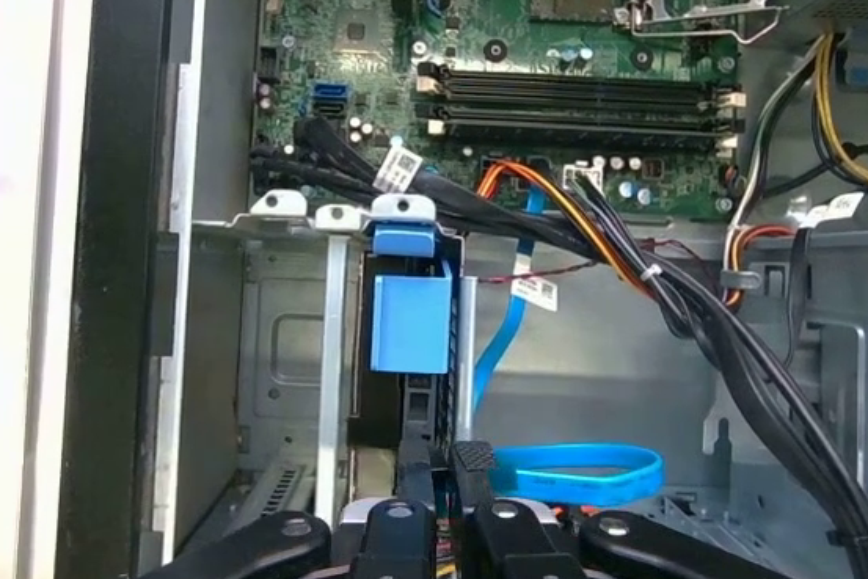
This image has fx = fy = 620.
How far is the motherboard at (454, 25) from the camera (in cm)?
30.7
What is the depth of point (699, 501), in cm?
32.0
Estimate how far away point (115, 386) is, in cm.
15.3
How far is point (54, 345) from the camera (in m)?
0.326
